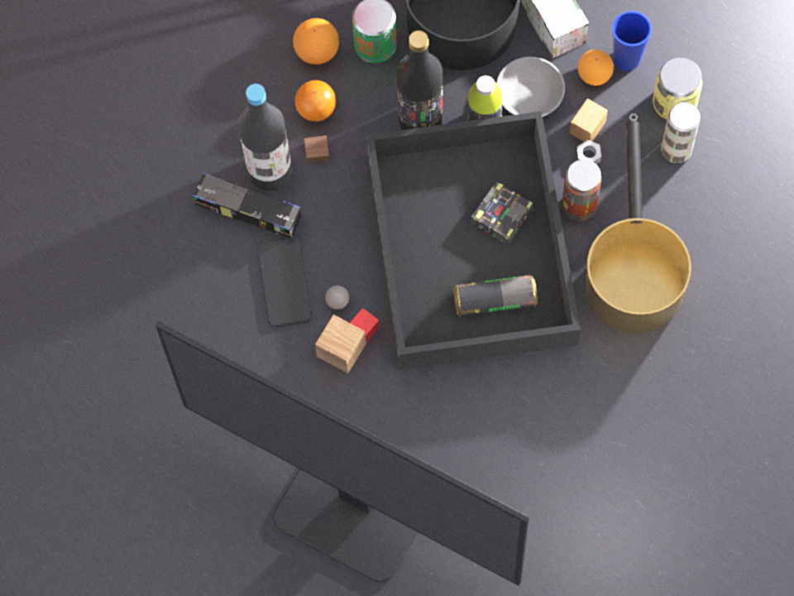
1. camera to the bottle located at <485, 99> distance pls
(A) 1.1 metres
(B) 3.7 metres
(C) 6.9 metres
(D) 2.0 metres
B
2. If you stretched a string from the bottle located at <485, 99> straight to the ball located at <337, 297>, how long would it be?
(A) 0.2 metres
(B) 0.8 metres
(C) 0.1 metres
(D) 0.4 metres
D
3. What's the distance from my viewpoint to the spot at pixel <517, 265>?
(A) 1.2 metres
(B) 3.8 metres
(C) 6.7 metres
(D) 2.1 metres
B
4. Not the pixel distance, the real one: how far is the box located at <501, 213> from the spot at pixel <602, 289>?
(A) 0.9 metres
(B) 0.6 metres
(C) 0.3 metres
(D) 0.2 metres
D
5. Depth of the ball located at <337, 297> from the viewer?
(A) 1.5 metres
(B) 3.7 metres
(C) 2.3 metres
B
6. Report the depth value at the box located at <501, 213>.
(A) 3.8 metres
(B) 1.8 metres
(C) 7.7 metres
A
